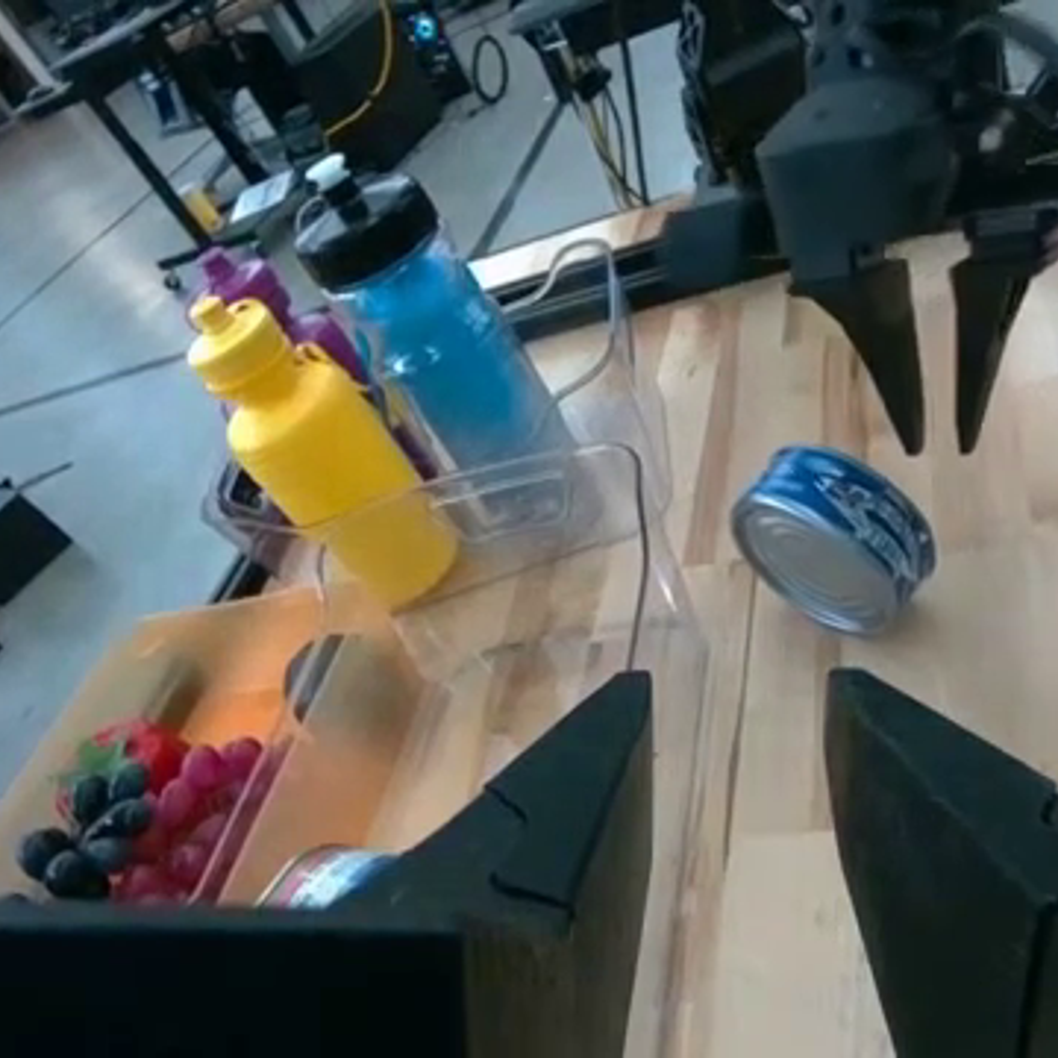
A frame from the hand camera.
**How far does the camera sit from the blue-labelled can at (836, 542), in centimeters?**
Close to 37.5 cm.

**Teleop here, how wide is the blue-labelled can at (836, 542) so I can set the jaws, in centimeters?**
It's about 7.8 cm across.

